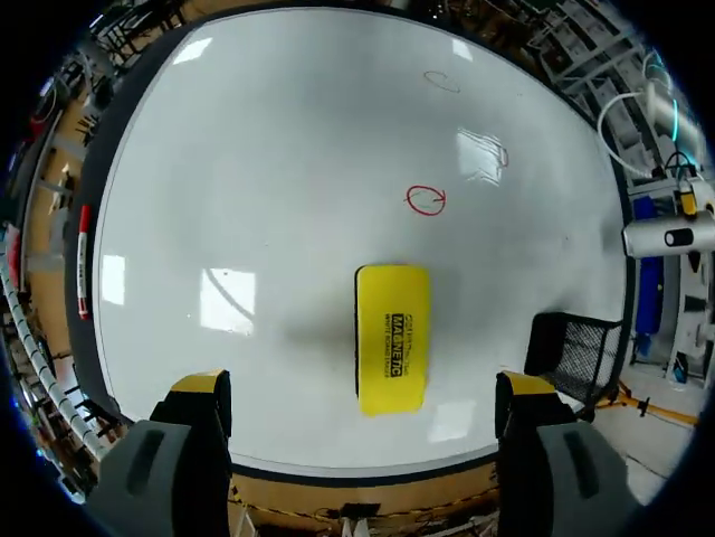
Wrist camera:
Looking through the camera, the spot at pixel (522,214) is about 20cm away.
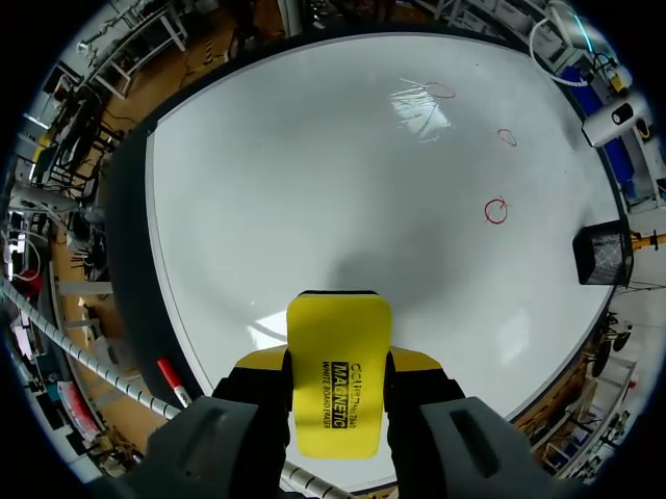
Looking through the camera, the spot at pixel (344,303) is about 9cm away.
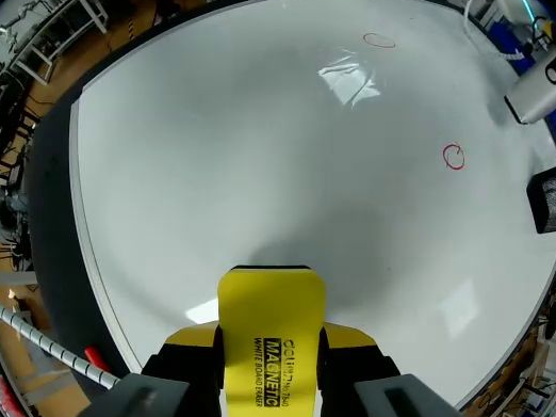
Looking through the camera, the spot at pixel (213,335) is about 8cm away.
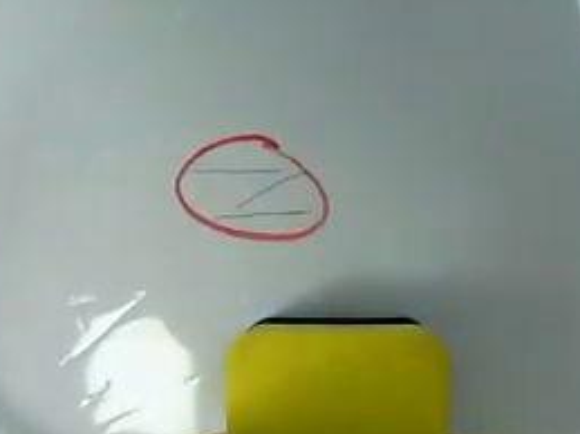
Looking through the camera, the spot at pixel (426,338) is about 9cm away.
